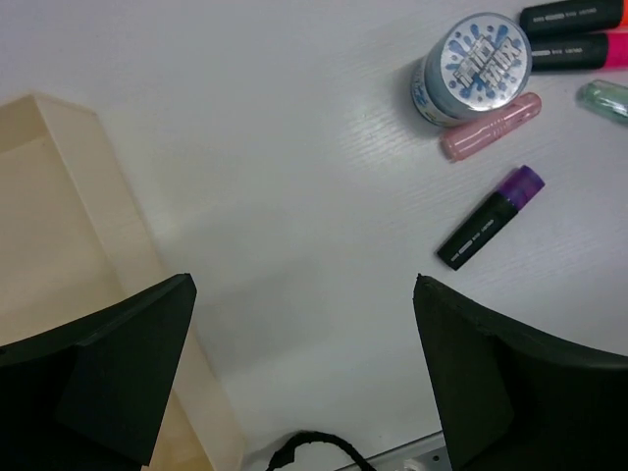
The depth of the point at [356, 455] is 35.8 cm.
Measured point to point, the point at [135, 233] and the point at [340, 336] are 19.8 cm apart.
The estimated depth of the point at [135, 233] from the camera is 31.5 cm.
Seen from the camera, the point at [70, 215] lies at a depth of 33.2 cm.
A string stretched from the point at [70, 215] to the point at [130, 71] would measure 13.4 cm.
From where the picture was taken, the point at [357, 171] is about 33.0 cm away.
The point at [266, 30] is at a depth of 31.4 cm.
